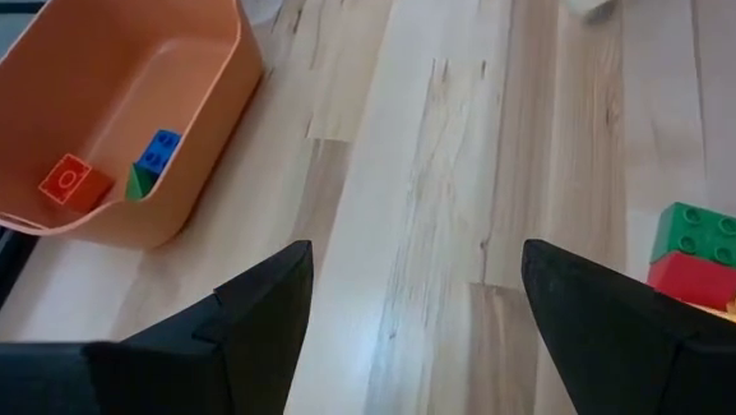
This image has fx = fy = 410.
### To look directly at the small orange block at (x=75, y=185), should a person sharing the camera's viewpoint turn left or right?
left

### If the photo were rotated 180 degrees, which side would the small orange block at (x=75, y=185) end up on, left or right?
right

